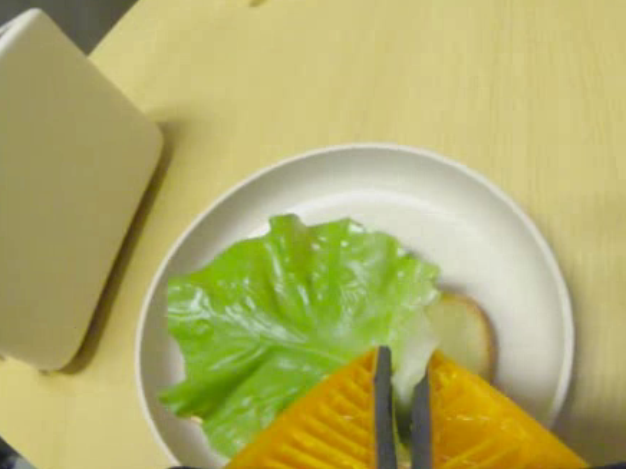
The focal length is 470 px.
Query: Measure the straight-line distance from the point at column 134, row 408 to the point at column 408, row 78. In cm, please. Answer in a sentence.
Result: The distance from the point at column 134, row 408 to the point at column 408, row 78 is 30.5 cm.
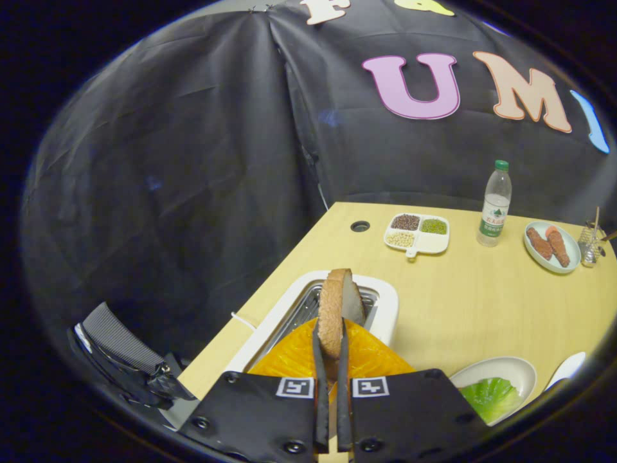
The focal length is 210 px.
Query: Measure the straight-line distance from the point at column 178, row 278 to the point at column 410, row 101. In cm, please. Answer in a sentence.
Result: The distance from the point at column 178, row 278 to the point at column 410, row 101 is 107.3 cm.
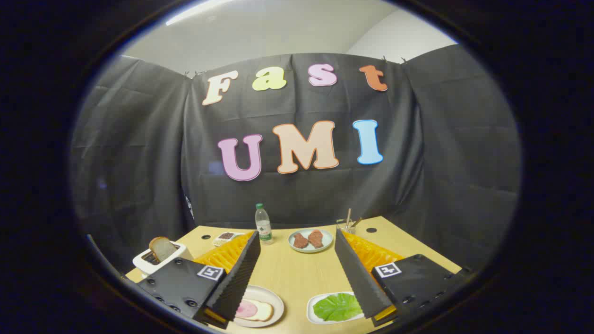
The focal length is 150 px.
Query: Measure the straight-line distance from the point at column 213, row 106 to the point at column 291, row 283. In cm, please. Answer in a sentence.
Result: The distance from the point at column 213, row 106 to the point at column 291, row 283 is 130.8 cm.
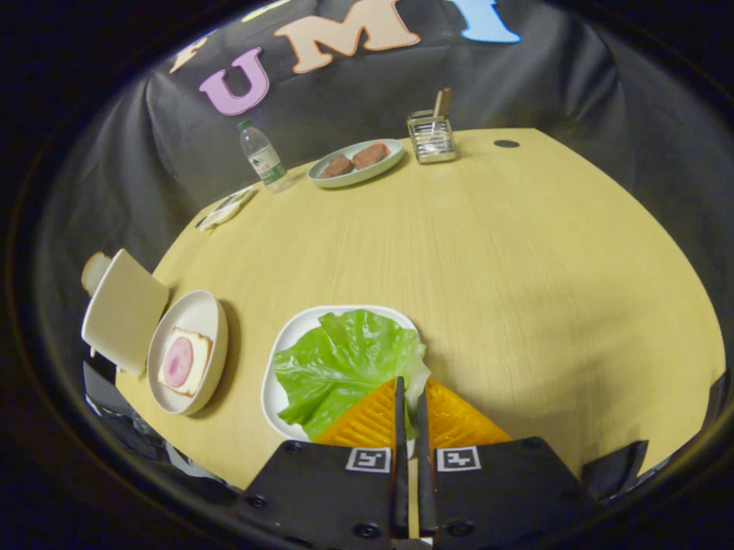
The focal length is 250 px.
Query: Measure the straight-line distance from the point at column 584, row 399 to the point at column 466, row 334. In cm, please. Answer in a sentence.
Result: The distance from the point at column 584, row 399 to the point at column 466, row 334 is 12.0 cm.
